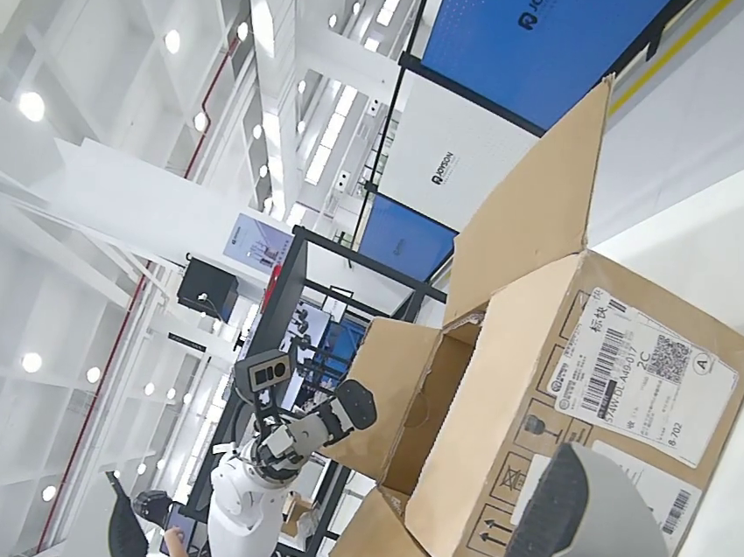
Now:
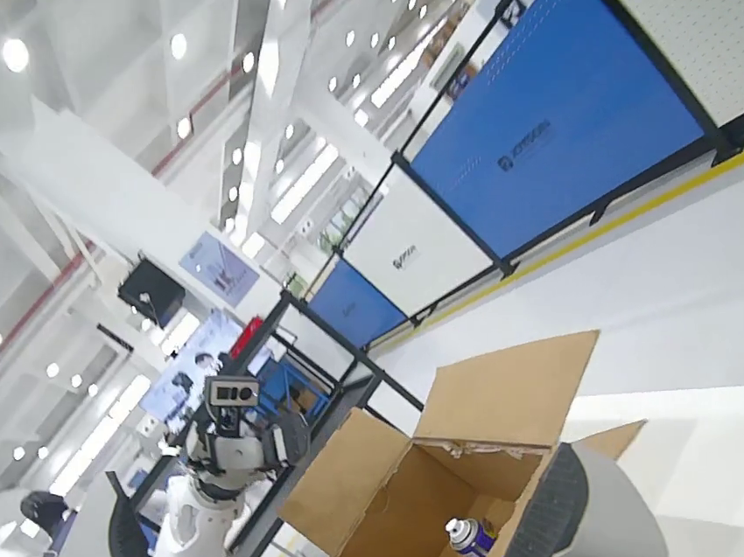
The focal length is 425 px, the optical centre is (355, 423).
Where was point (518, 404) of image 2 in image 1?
[533, 224]
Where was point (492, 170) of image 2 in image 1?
[515, 33]
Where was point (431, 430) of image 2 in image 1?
[457, 310]
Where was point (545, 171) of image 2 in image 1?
[578, 20]
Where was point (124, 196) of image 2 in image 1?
[160, 205]
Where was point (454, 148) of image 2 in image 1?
[466, 31]
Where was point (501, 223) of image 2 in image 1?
[542, 92]
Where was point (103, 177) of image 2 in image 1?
[138, 194]
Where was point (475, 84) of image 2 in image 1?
out of view
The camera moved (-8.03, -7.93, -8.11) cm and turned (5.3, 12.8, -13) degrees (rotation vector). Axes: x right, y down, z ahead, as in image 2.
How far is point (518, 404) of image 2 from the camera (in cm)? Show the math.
In image 1: (533, 224)
Lens distortion: too large to triangulate
Depth ≈ 44.9 cm
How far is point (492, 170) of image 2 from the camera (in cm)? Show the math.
In image 1: (515, 33)
Lens distortion: too large to triangulate
Depth ≈ 252.4 cm
